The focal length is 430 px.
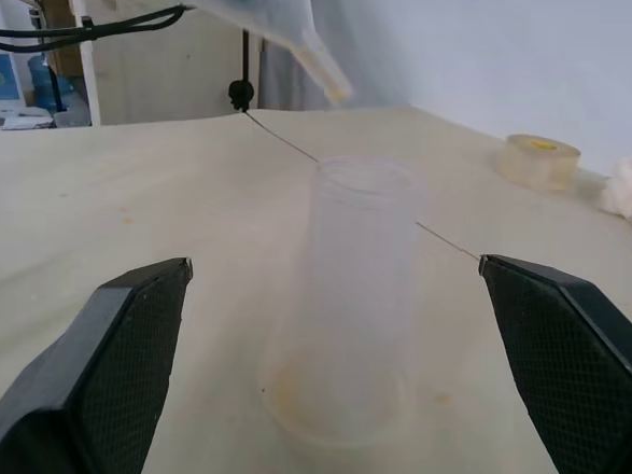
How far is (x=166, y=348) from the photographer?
0.084 metres

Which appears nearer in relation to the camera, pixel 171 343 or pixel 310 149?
pixel 171 343

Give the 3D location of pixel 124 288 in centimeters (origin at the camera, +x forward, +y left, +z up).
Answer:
(7.5, 3.4, -0.9)

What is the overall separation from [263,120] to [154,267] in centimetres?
68.2

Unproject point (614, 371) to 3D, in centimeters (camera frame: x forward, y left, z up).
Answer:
(6.0, -4.3, -1.9)

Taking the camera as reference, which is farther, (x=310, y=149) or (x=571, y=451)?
(x=310, y=149)

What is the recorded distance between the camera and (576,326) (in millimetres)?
67

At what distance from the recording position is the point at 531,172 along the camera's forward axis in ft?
1.909

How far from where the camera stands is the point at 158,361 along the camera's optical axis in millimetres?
80

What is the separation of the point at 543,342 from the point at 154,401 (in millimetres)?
71

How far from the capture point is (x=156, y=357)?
0.079 meters

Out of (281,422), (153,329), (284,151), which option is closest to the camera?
(153,329)

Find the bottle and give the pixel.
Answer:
[346,306]

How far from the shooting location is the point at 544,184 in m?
0.581

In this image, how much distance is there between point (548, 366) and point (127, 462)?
7.3 cm

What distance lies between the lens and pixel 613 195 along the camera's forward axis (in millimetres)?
524

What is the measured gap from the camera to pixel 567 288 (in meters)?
0.073

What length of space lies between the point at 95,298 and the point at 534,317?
79 mm
